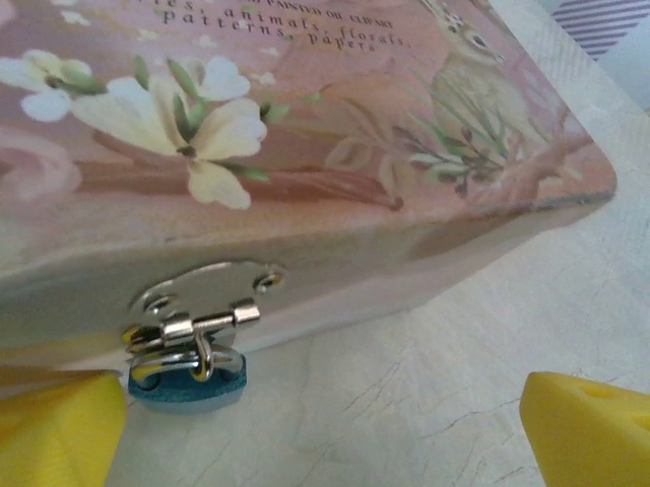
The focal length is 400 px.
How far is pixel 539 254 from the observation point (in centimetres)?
22.9

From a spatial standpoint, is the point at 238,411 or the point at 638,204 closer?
the point at 238,411

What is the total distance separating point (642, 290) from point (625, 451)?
25.0cm

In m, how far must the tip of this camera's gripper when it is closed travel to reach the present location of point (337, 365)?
0.051

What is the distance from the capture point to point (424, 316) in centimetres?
17.1

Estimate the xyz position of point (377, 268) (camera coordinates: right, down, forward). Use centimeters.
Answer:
(1.3, 0.5, 8.7)

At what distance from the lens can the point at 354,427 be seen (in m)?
0.134

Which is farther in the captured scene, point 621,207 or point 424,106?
point 621,207

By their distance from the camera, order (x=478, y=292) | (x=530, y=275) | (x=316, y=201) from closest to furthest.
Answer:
(x=316, y=201) < (x=478, y=292) < (x=530, y=275)

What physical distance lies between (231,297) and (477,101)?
0.250 feet

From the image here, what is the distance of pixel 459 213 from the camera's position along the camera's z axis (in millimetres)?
75

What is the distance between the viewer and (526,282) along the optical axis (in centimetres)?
21.1

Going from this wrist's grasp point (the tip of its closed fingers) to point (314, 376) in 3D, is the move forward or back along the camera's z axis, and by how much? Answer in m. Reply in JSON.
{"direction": "forward", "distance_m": 0.045}

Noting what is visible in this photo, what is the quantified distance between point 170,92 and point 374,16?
0.062m

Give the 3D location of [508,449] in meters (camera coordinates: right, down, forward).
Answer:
(0.074, 0.081, 0.155)

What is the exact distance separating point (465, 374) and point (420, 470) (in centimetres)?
4.5

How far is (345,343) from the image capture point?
0.149 metres

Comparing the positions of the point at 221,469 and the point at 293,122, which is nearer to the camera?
the point at 293,122

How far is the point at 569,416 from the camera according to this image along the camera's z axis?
3.02 inches

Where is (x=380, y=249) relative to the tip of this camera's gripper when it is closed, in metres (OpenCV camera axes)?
(0.011, -0.034, -0.017)

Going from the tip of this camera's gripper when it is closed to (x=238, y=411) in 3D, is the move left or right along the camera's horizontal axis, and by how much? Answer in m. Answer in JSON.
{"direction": "left", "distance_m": 0.026}

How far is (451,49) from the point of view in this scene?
0.107m

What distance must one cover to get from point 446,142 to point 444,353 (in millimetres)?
108

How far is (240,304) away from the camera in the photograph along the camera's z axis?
0.245 ft

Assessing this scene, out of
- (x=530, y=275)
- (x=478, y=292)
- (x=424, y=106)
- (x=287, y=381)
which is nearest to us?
(x=424, y=106)

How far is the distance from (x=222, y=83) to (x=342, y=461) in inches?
4.59

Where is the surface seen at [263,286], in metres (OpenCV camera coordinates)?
(-0.010, 0.007, 0.071)
